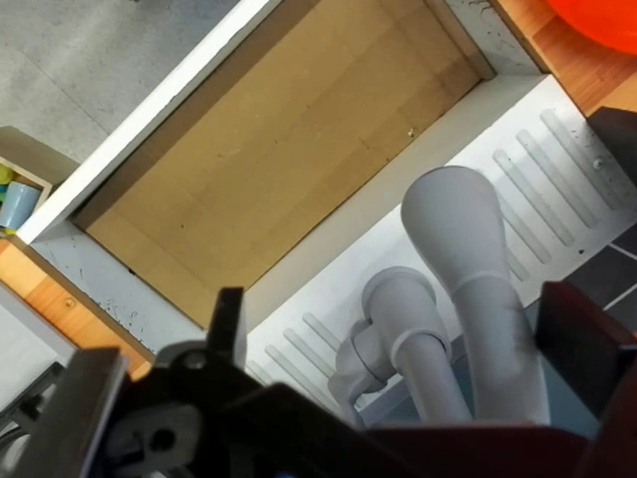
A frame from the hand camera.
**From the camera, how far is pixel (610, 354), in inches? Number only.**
5.0

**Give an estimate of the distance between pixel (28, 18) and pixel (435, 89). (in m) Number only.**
0.683

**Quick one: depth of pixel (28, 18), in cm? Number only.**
79.4

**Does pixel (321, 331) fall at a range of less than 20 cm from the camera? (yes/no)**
no

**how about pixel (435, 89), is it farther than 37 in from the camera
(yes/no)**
no

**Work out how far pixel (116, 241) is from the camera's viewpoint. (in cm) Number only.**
42.5

